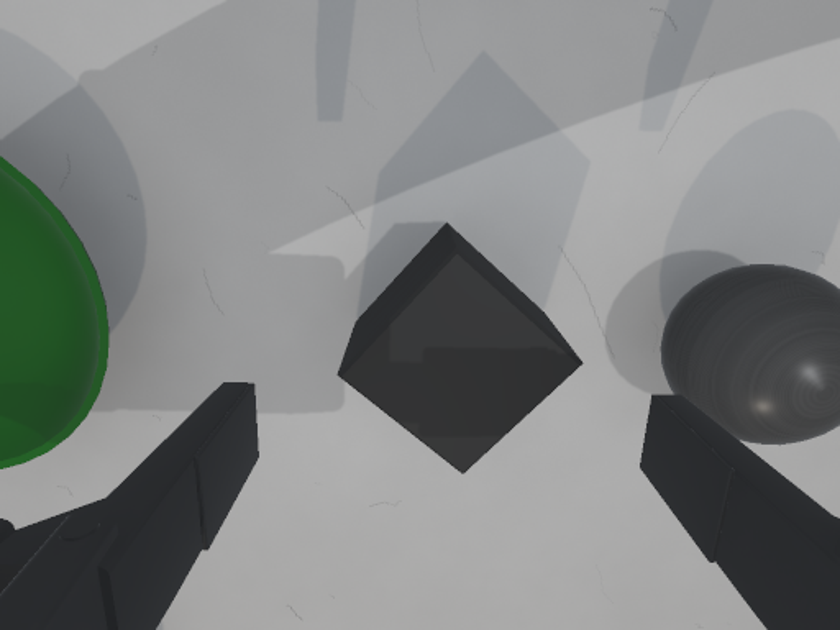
[INFO] the ball or point (509, 506) nearest fingertips: the ball
[INFO] gripper line to the cube, vertical (wrist cam): up by 1.1 centimeters
[INFO] point (23, 123) offset from fingertips: left by 13.7 centimeters / up by 7.3 centimeters / forward by 6.8 centimeters
[INFO] point (302, 538) horizontal side vs hand: left
[INFO] the cube depth along approach from the gripper tips: 2.2 centimeters
[INFO] forward gap from fingertips along the gripper's pointing direction to point (302, 538): 7.5 centimeters
[INFO] side shift to align with the cube: right by 0.2 centimeters
